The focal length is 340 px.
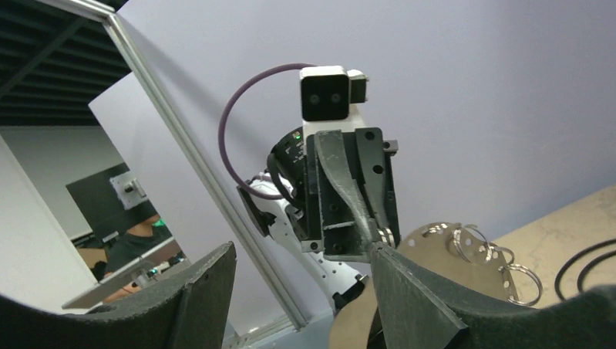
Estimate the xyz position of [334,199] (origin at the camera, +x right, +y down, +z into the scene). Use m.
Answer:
(0.020, 0.019, 0.253)

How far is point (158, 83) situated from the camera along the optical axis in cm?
83.9

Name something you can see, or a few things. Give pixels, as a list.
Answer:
- keyring [458,241]

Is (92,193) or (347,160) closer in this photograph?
(347,160)

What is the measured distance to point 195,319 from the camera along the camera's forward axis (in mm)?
92

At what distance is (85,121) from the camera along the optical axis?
3.577m

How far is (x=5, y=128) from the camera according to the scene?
291.8 cm

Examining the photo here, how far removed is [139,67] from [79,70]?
2668 millimetres

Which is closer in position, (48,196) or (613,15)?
(613,15)

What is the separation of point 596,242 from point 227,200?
0.726 metres

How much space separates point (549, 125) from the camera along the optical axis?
0.677 metres

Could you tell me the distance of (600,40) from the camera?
2.095ft

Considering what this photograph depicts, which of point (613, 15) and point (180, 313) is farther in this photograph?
point (613, 15)

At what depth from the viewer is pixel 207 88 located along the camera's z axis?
81.1 cm

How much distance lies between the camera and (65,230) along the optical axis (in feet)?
9.261

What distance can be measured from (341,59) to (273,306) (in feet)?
2.432

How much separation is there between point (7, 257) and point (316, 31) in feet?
9.346

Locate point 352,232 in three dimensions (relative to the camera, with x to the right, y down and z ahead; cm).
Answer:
(3.1, 4.1, 23.6)
